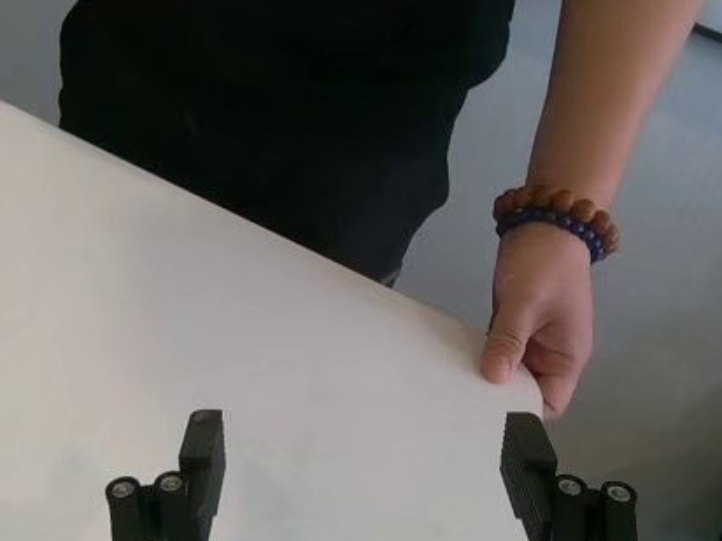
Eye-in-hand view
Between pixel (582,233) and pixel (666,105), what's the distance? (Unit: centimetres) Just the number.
84.2
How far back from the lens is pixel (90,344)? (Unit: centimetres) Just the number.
30.9
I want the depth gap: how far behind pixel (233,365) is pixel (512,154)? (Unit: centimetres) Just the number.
88.8
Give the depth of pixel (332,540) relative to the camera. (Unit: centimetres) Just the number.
27.1
